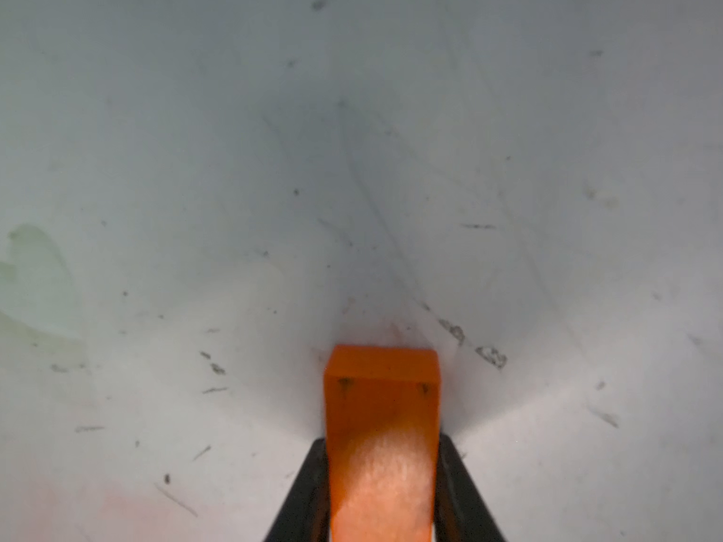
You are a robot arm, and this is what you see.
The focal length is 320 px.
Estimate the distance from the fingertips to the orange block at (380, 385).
about 3.3 cm
